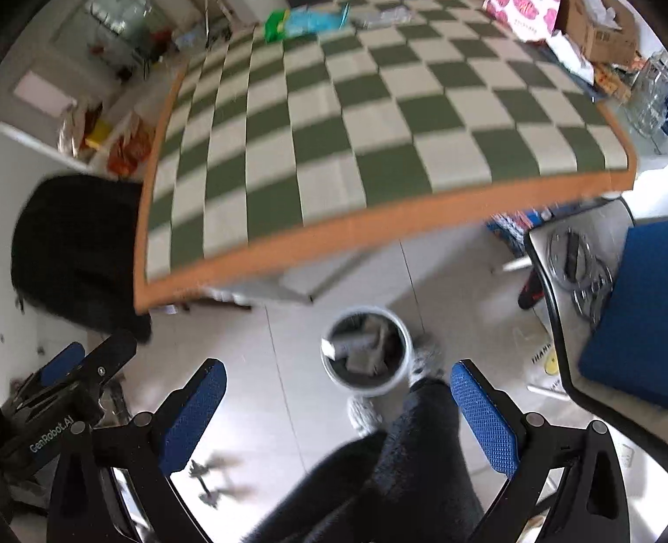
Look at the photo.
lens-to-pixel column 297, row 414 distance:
97 centimeters
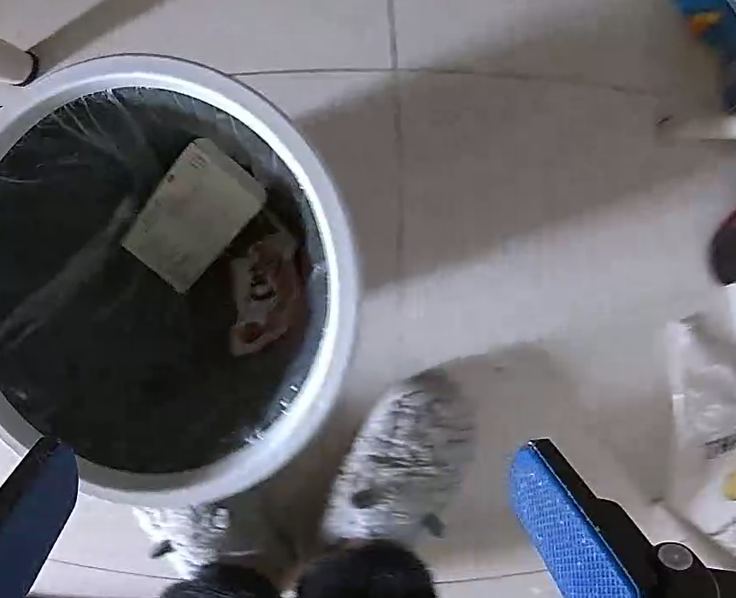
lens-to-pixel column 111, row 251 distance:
41 centimeters
